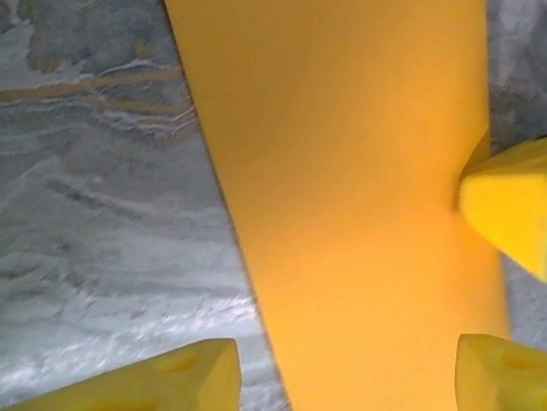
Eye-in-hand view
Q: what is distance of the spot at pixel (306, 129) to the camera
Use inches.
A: 5.5
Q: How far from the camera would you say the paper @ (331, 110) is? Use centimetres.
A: 14.1
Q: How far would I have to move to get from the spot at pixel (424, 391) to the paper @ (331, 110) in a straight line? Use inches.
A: 4.4
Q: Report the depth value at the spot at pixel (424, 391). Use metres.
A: 0.190
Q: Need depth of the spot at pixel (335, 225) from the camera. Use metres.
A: 0.151
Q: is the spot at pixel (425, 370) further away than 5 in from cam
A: yes
